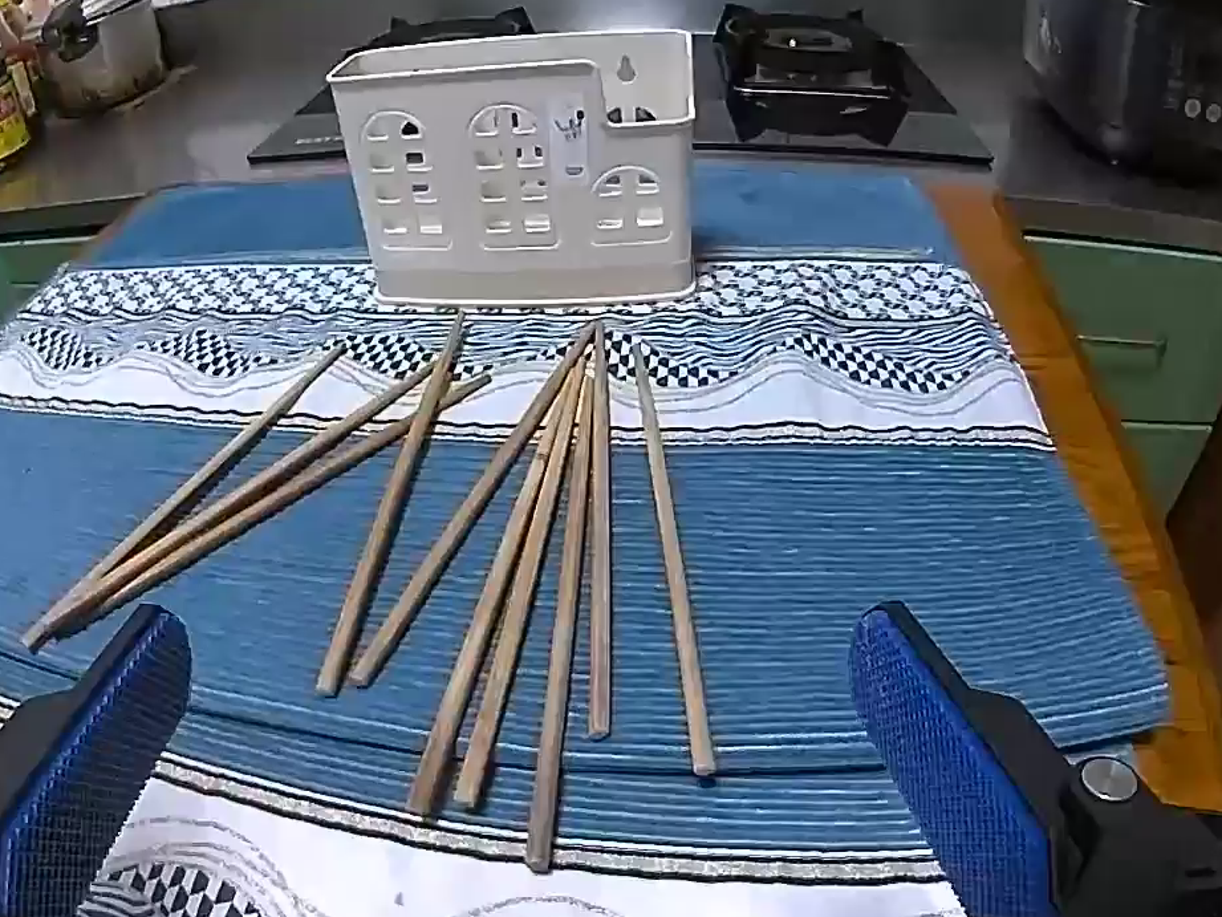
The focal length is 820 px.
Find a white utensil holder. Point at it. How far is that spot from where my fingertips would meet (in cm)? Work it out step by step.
Where the fingertips would meet: pixel (520, 609), depth ≈ 12.9 cm
White utensil holder: pixel (519, 171), depth ≈ 42.4 cm
Forward = object depth − fingertip depth = 42.4 − 12.9 = 29.5 cm
Right of the fingertips ≈ 0.2 cm
Down from the fingertips ≈ -14.9 cm
Total distance = √(forward² + right² + down²) = √(29.5² + 0.2² + (-14.9)²) = 33.0 cm
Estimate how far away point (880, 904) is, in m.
0.195
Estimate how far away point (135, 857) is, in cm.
23.2
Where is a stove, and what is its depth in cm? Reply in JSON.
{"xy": [778, 81], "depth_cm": 81.3}
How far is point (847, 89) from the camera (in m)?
0.794
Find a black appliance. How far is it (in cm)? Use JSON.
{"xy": [1153, 57], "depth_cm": 54.7}
